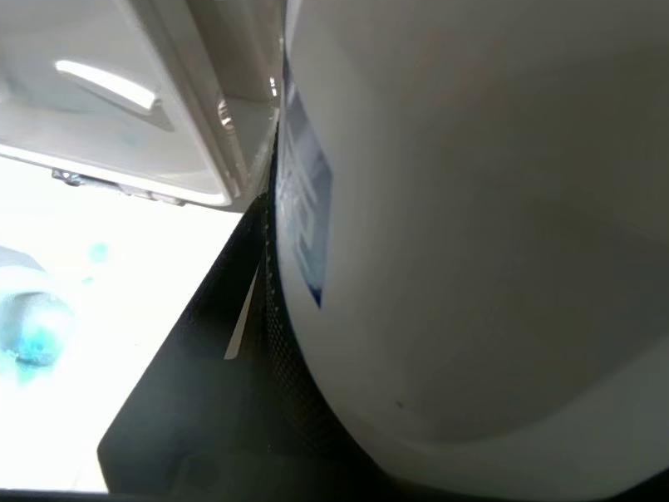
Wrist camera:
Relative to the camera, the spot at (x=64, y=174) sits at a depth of 41.8 cm.
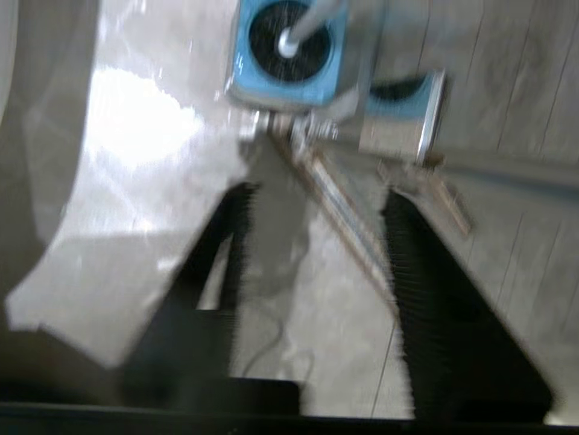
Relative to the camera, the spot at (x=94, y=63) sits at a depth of 47.1 cm.
